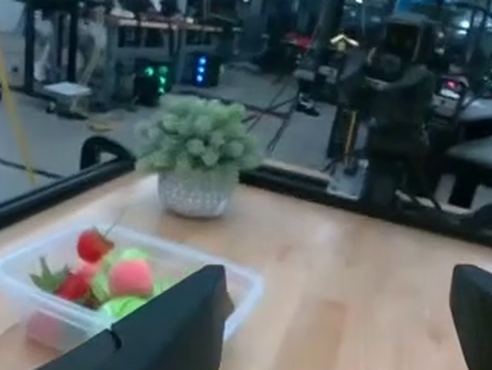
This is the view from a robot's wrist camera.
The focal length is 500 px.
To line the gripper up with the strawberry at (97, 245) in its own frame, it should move 18 cm left and 11 cm down.
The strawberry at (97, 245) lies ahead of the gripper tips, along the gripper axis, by 27 cm.
